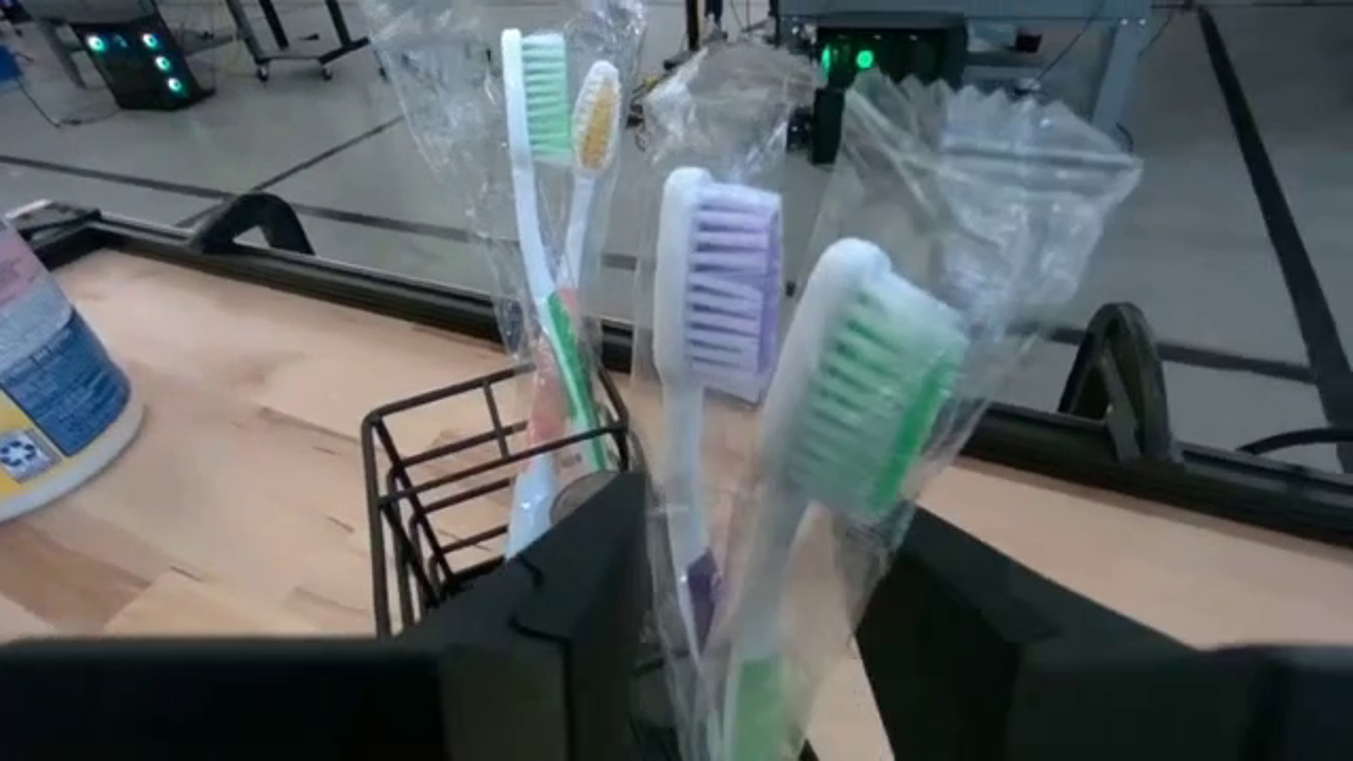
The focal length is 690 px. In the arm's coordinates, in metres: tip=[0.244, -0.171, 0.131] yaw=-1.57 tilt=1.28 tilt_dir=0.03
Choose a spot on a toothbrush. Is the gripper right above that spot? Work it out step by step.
Toothbrush: pixel (876, 341)
Where the gripper would land: (743, 499)
Offset right in the image ≈ 0.015 m
Offset up in the image ≈ -0.014 m, after correcting for the viewing angle (in raw pixels, the point is above the landing spot)
Image right, in the arm's axes = (cos(yaw), sin(yaw)) = (cos(-1.57), sin(-1.57)) = (0.001, -1.000)
Image up, in the arm's axes = (-sin(yaw), cos(yaw)) = (1.000, 0.001)
Move = offset right × image right + offset up × image up = 0.015 × (0.001, -1.000) + (-0.014) × (1.000, 0.001) = (-0.014, -0.015) m
Target = tip + move = (0.244, -0.171) + (-0.014, -0.015) = (0.230, -0.186) m
Length of the move = √((-0.014)² + (-0.015)²) = 0.021 m
Lined up (within 0.02 m)? 0.021 ≥ 0.02, so no
